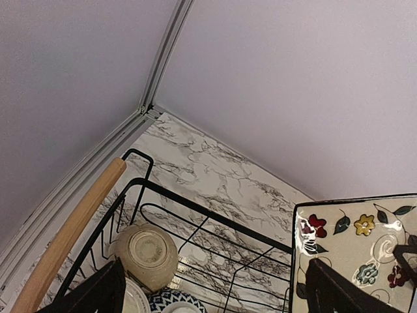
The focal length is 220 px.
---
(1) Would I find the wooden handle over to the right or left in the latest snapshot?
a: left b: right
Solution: a
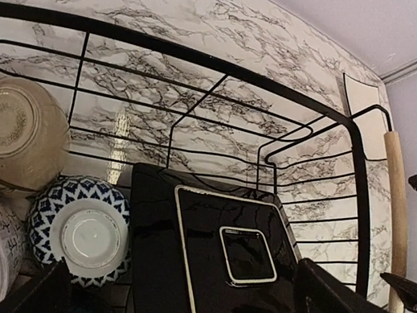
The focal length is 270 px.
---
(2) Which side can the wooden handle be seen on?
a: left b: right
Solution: b
